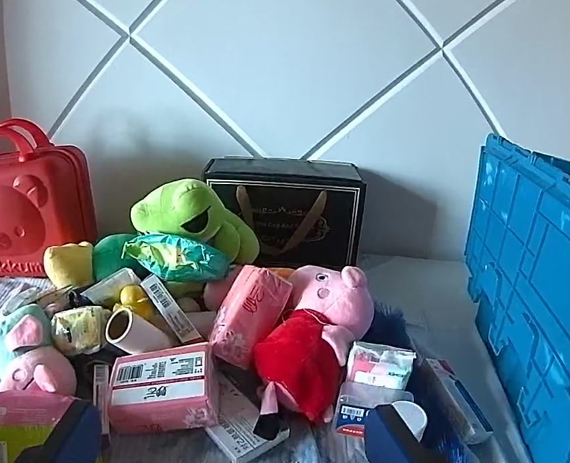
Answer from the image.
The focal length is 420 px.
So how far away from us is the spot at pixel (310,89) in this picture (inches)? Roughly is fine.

The camera is 30 inches from the spot at pixel (310,89).

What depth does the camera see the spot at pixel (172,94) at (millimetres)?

Close to 764 millimetres.

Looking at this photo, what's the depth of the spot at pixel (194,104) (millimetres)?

It's about 773 millimetres away.

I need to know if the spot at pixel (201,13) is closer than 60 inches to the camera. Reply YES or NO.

YES

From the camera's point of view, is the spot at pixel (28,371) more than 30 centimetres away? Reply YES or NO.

YES

